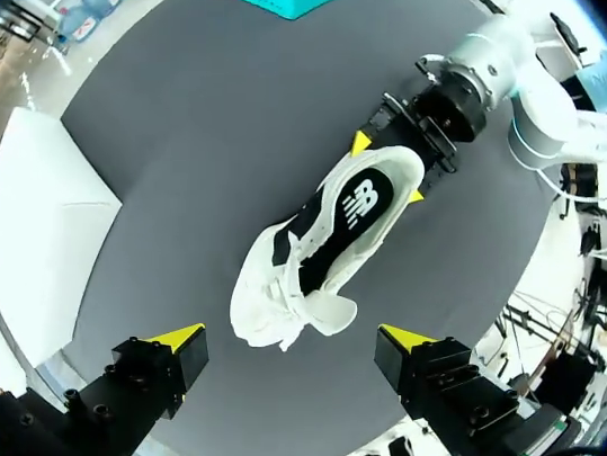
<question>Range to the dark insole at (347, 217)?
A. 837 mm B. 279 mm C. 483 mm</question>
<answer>B. 279 mm</answer>
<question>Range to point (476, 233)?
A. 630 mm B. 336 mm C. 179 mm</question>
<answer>B. 336 mm</answer>
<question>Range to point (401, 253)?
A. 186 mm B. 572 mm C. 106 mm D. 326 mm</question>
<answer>D. 326 mm</answer>
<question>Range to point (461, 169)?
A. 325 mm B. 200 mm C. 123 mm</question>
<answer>A. 325 mm</answer>
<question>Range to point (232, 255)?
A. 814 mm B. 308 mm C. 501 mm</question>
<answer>B. 308 mm</answer>
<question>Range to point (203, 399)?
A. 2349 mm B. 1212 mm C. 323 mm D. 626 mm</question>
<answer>C. 323 mm</answer>
